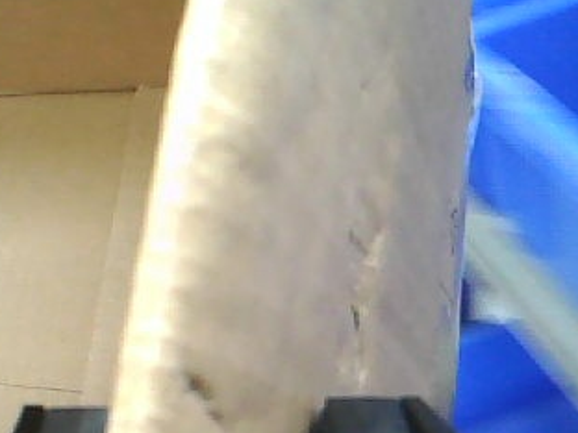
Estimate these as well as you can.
Q1. How much more depth does pixel x=345, y=261 have than pixel x=226, y=324?
A1. In this image, pixel x=345, y=261 is behind pixel x=226, y=324 by roughly 0.035 meters.

Q2. Guess how far pixel x=263, y=230 is from the lens.
A2. As far as I can tell, pixel x=263, y=230 is 0.085 meters from the camera.

Q3. depth from camera for pixel x=221, y=132
A3. The photo places pixel x=221, y=132 at a depth of 0.078 meters.

Q4. Camera-to-pixel x=43, y=239 range?
A4. Pixel x=43, y=239 is at a depth of 0.359 meters.

Q5. I'd like the distance from the camera to pixel x=451, y=173.
A5. The range from the camera to pixel x=451, y=173 is 0.200 meters.

Q6. Tell me the distance between pixel x=451, y=173 and pixel x=221, y=132.
A6. A straight line from pixel x=451, y=173 to pixel x=221, y=132 would be 0.129 meters long.

Q7. how far is pixel x=43, y=239 from pixel x=15, y=254 in real life
A7. In the real scene, pixel x=15, y=254 and pixel x=43, y=239 are separated by 0.013 meters, point to point.

Q8. Pixel x=15, y=254 is how far from the camera?
A8. Seen from the camera, pixel x=15, y=254 lies at a depth of 0.358 meters.

